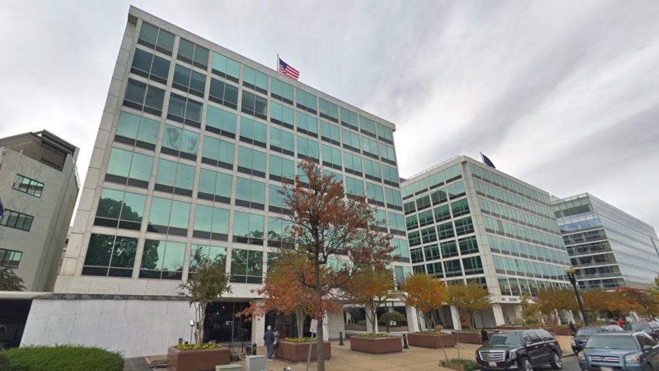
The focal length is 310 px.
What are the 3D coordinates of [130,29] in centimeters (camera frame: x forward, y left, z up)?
(2856, 1852, 1455)

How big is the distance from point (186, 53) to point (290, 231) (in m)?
26.0

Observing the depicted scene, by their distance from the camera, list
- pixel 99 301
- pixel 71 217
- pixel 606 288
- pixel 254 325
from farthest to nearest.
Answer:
pixel 606 288
pixel 71 217
pixel 254 325
pixel 99 301

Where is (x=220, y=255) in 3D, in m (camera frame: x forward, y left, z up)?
(26.84, 9.53, -6.10)

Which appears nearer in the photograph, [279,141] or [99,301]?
[99,301]

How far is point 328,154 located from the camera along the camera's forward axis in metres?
37.8

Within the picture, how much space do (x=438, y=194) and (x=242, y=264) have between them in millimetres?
46017

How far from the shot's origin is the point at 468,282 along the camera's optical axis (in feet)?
172

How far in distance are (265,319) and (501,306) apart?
40.9m

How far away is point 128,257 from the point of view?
23.0 metres

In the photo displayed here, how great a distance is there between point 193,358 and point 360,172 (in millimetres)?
29722

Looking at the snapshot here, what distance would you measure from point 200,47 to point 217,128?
30.4 ft

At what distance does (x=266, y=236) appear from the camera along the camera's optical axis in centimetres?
2991

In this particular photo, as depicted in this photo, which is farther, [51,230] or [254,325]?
[51,230]

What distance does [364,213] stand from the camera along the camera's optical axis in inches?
533

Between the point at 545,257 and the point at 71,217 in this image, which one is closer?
the point at 71,217

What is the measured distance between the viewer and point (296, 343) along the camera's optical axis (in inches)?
650

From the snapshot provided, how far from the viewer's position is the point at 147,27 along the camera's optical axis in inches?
1149

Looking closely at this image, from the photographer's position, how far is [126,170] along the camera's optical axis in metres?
24.8

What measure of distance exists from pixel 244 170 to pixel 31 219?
75.7ft

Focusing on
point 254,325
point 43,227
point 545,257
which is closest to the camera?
point 254,325

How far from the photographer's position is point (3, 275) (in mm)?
26125

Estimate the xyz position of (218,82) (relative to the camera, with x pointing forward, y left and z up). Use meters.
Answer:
(32.31, 11.69, 10.89)
